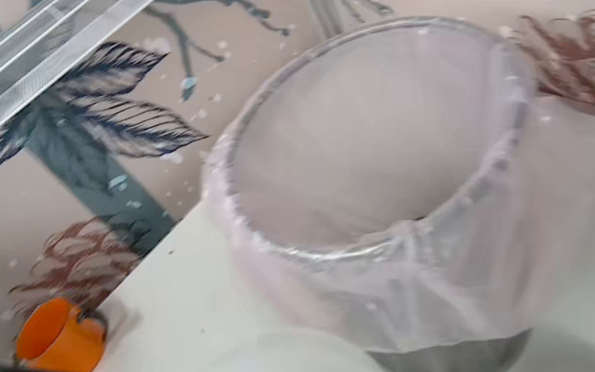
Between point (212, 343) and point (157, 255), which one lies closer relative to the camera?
point (212, 343)

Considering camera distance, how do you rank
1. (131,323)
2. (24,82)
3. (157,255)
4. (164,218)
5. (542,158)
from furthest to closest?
(164,218), (157,255), (131,323), (24,82), (542,158)

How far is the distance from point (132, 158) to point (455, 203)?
64.1 cm

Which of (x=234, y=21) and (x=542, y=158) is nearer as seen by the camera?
(x=542, y=158)

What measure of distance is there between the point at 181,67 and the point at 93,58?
0.15m

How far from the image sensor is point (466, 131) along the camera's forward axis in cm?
46.2

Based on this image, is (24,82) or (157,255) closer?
(24,82)

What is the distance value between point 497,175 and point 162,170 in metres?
0.66

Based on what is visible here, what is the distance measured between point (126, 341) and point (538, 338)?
537 millimetres

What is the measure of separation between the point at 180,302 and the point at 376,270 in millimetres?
483

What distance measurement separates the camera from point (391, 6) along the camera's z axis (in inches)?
31.85

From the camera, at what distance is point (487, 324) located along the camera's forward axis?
0.34 metres

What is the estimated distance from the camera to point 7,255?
74.2cm

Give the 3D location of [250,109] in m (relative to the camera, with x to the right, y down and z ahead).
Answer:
(-0.043, -0.067, 0.443)

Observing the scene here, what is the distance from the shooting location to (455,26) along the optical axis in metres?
0.39

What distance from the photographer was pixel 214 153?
16.40 inches

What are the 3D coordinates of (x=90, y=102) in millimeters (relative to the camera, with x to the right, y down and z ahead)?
(-322, -123, 737)

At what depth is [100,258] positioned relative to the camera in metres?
0.84

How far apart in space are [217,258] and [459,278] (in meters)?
0.49

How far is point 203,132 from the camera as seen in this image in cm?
87.4

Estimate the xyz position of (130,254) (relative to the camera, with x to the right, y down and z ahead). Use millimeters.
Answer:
(-298, 110, 869)

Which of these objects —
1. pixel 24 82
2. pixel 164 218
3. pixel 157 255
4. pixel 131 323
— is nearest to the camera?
pixel 24 82

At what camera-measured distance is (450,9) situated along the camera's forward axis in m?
0.72
